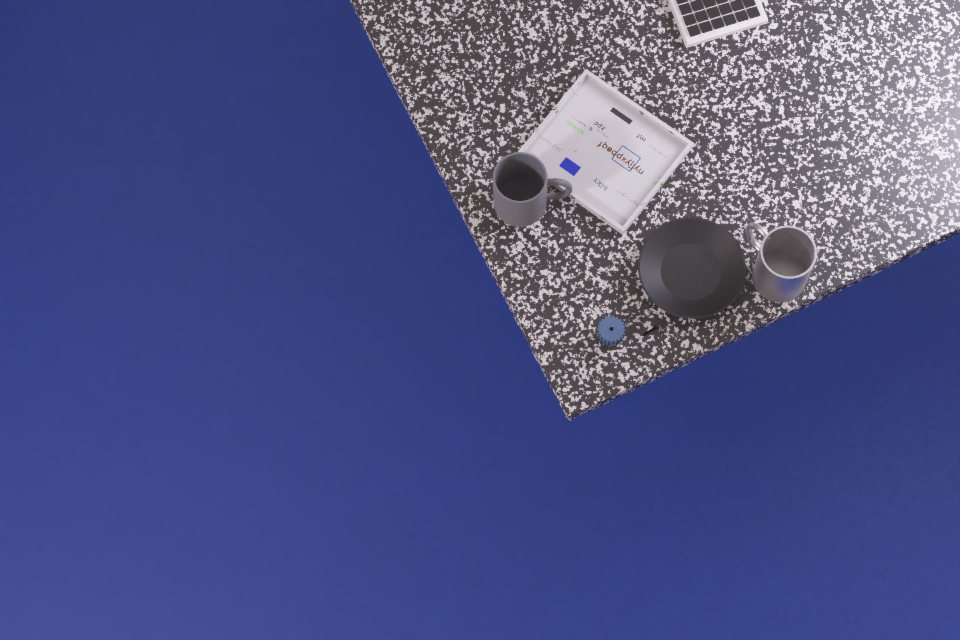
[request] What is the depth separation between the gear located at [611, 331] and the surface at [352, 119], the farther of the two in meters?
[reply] 1.12 metres farther.
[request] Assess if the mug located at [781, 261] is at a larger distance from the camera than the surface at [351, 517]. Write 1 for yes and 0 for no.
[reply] 0
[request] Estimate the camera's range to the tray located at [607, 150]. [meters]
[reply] The tray located at [607, 150] sits about 2.85 metres away.
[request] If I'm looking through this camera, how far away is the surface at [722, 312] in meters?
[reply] Depth: 2.78 metres.
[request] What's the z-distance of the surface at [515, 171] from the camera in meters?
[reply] Somewhere near 2.82 metres.
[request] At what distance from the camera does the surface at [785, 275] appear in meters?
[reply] Depth: 2.79 metres.
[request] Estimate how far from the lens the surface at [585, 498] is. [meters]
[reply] That's 3.62 metres.
